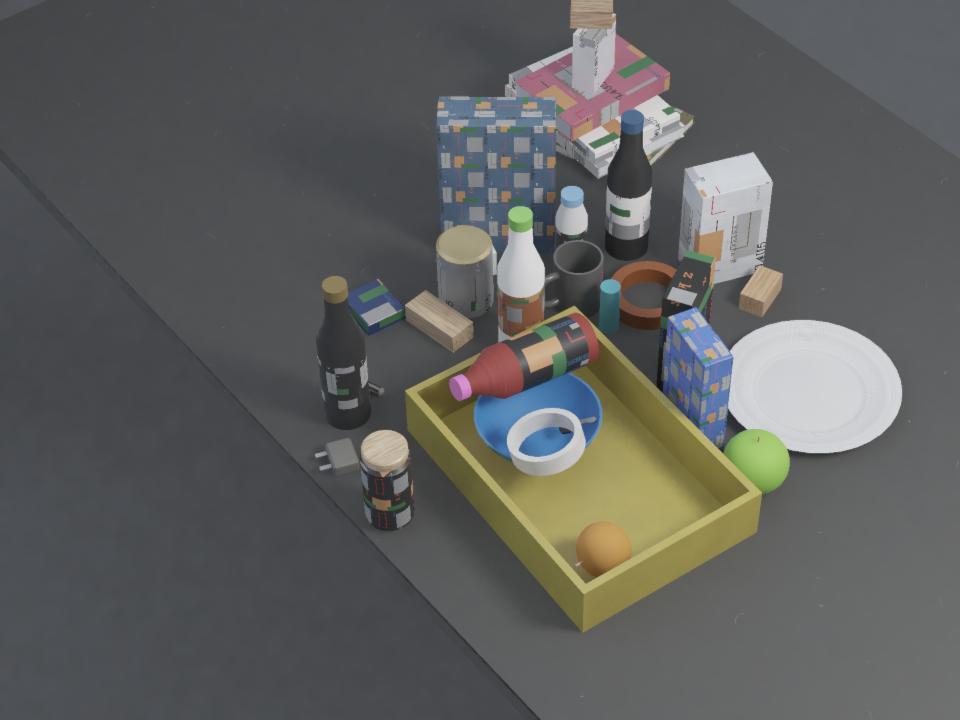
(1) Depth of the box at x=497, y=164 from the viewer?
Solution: around 2.60 metres
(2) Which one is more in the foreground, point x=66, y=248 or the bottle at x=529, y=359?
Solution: the bottle at x=529, y=359
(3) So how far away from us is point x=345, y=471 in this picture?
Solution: around 2.44 metres
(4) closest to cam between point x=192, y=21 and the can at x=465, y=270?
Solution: the can at x=465, y=270
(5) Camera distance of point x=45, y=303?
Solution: around 3.71 metres
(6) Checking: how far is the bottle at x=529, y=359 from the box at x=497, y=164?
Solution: around 0.32 metres
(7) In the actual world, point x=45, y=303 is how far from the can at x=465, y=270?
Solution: around 1.41 metres
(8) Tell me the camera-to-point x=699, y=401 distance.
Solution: around 2.37 metres
